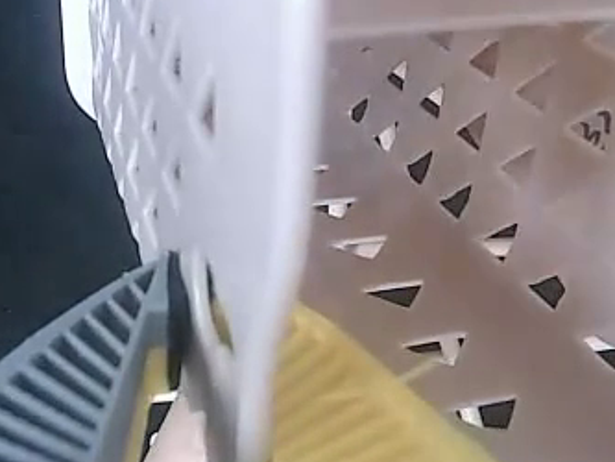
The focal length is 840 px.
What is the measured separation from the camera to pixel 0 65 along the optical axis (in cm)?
27.6

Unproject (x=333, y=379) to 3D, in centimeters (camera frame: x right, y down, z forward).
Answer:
(0.3, 1.8, 10.6)

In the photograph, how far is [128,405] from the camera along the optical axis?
0.11 m

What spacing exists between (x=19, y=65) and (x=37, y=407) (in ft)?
0.67

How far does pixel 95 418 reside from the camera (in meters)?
0.10

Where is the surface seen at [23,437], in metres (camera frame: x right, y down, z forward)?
(-0.032, 0.023, 0.095)

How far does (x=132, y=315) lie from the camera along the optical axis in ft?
0.40

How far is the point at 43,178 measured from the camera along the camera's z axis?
11.22 inches

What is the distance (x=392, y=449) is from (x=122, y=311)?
4.5 centimetres

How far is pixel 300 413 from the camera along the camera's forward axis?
0.10 m

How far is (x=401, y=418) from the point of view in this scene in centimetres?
10.0

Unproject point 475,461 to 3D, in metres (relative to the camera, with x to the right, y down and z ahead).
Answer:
(0.018, 0.025, 0.094)

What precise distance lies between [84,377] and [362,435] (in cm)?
3.6

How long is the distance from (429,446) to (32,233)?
224mm

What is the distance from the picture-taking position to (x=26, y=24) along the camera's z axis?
10.72 inches

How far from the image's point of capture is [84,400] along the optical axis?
0.10m
